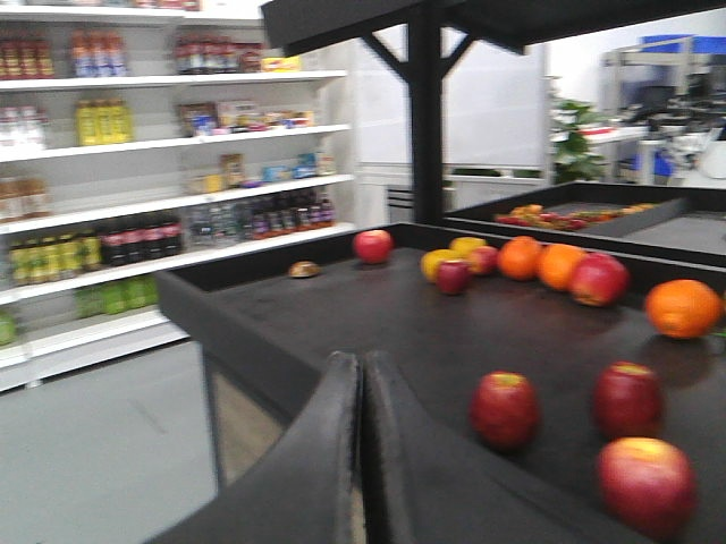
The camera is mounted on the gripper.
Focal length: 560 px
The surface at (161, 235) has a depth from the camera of 292.7 centimetres.
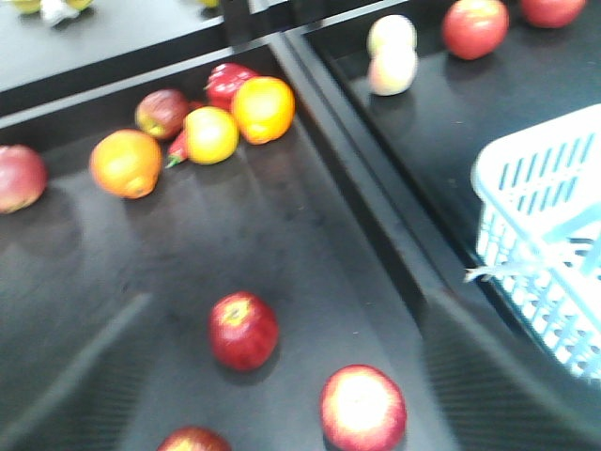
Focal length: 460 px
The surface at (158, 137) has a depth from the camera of 74.1 centimetres.
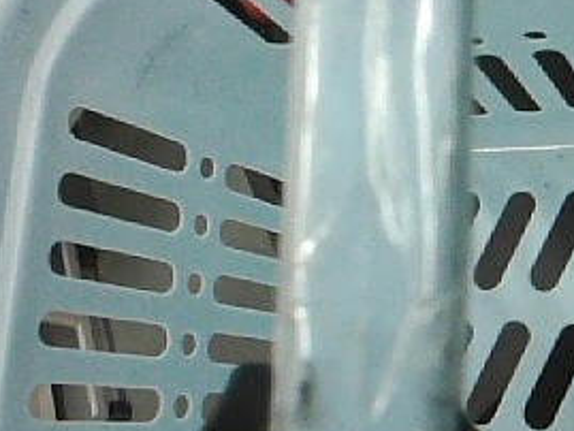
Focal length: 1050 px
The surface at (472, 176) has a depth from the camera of 34.3 centimetres.
